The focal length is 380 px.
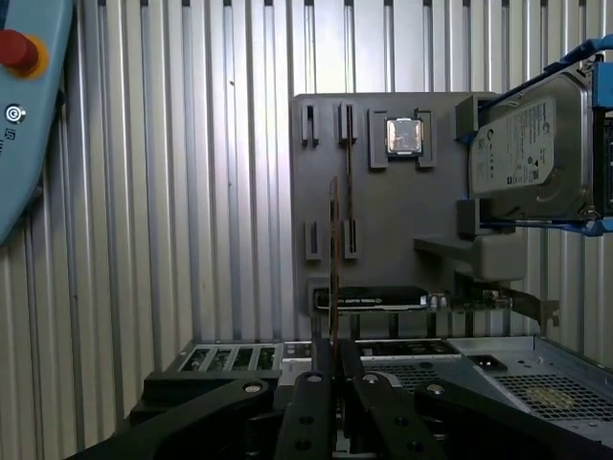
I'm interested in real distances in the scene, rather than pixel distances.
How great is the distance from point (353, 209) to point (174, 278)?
18.7 cm

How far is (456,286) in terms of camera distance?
37.2cm

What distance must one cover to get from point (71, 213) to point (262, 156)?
0.633 feet

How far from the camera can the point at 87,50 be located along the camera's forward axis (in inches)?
14.06

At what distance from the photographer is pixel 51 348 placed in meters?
0.37

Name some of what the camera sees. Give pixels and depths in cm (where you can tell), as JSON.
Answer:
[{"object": "pendant", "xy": [23, 115], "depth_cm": 32.1}, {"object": "ram", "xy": [332, 259]}, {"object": "tray", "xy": [383, 231], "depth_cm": 37.0}, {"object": "desk", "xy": [171, 192], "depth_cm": 36.5}, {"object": "processor chip", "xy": [404, 137], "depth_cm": 35.5}]

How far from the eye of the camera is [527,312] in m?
0.28

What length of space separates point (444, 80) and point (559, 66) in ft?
0.45

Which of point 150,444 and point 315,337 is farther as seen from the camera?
point 315,337

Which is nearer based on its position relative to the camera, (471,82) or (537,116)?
(537,116)

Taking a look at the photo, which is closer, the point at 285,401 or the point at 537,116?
the point at 285,401

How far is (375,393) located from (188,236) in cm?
29.8

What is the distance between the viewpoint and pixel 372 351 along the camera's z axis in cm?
34.0

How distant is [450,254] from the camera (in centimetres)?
28.7

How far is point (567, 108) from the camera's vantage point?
9.43 inches

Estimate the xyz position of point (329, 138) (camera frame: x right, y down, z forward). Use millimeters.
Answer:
(22, -92, 363)

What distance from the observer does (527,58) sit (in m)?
0.37

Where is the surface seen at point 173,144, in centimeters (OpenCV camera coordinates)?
(-12.8, -8.6, 36.3)
